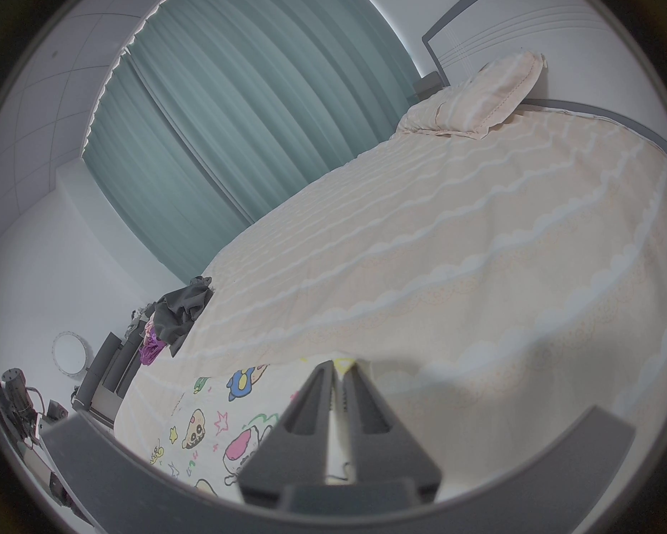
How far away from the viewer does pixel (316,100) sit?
Roughly 981 mm
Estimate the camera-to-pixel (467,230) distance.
Roughly 161 mm
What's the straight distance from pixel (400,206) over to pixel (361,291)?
Roughly 160 mm
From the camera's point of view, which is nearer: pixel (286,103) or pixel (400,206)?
Pixel (400,206)
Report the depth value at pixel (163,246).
Roughly 1772 mm
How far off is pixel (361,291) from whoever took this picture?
Roughly 190 mm
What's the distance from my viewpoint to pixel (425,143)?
Roughly 445 mm
